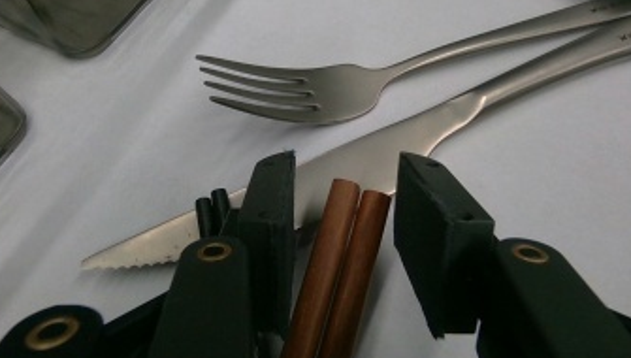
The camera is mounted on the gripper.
Of the pair the spot at pixel (420, 232) and the spot at pixel (123, 91), the one farther out is the spot at pixel (123, 91).
The distance from the camera to the steel knife at (439, 123) is one hundred thirty-six millimetres.
The distance from the camera to the spot at pixel (624, 87) is one hundred fifty-two millimetres.
The camera sees the spot at pixel (620, 102) at a depth of one hundred forty-nine millimetres.
